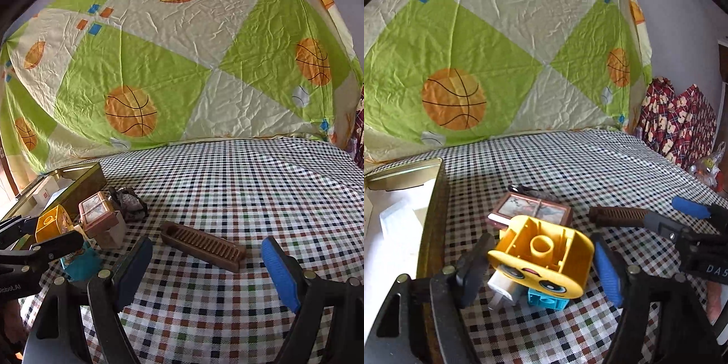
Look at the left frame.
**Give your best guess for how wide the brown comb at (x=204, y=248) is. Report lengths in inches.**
1.1

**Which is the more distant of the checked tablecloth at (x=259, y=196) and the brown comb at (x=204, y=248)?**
checked tablecloth

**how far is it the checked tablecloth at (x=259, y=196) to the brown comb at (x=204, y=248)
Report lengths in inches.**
5.1

